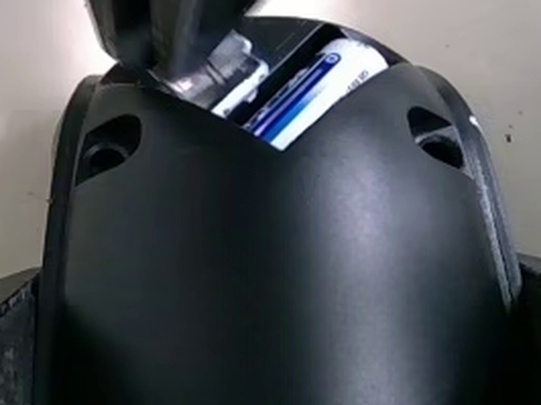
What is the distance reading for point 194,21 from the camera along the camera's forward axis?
91 mm

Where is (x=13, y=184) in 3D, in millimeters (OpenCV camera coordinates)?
(-40, -3, 120)

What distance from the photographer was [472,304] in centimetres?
8.8

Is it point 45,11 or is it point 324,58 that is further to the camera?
point 45,11

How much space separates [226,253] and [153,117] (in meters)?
0.023

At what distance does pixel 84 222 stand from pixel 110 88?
0.020m

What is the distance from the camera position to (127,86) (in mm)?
100

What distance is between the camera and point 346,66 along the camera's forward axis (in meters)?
0.105

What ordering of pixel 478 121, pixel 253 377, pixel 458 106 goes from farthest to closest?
pixel 478 121, pixel 458 106, pixel 253 377

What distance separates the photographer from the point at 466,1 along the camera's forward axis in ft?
0.487

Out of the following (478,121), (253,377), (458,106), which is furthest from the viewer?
(478,121)

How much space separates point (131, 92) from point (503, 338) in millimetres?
53

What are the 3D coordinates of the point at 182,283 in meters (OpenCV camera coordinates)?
(-0.009, 0.009, 0.083)

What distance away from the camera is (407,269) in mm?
88

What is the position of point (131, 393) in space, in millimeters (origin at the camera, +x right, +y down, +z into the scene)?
(-14, 19, 78)

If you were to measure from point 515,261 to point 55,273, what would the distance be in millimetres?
53

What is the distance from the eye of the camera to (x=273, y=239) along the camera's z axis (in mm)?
86

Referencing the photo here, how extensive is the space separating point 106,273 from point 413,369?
34 mm

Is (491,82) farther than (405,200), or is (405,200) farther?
(491,82)

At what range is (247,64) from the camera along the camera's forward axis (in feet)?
0.349

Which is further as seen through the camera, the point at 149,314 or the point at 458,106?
the point at 458,106

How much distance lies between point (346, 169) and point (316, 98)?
0.014 metres

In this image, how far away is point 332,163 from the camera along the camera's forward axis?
91mm
